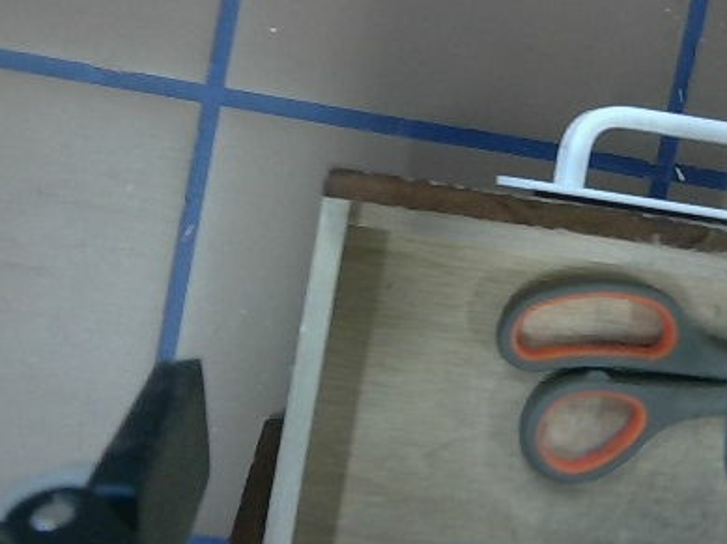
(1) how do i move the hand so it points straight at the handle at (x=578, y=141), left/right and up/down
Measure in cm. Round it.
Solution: Right 5 cm, up 1 cm
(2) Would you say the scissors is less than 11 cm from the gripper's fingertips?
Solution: No
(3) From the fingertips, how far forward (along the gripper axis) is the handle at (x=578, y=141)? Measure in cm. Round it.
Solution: 15 cm
